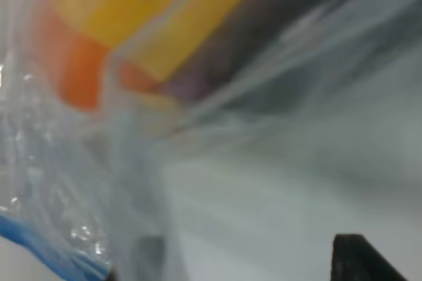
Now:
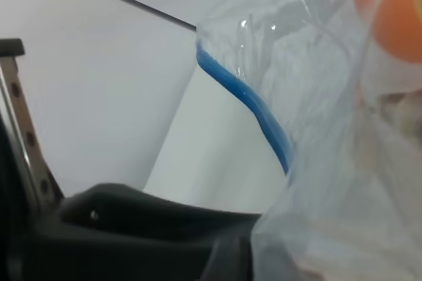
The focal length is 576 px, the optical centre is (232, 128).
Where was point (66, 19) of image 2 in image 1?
out of view
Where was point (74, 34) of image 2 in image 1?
out of view
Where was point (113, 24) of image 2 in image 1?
out of view
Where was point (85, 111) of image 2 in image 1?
out of view
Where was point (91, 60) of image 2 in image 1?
out of view
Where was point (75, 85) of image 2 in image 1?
out of view
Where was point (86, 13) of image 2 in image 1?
out of view
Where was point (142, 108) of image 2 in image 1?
out of view
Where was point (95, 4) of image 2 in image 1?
out of view
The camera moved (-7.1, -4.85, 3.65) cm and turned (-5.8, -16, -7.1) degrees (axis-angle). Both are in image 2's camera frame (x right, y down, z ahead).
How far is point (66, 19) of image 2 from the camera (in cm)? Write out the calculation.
Same point in image 1: out of view, so can't triangulate
Depth by eye ≈ 70.0 cm
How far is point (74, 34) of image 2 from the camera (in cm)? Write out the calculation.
Same point in image 1: out of view, so can't triangulate
Depth by eye ≈ 70.9 cm
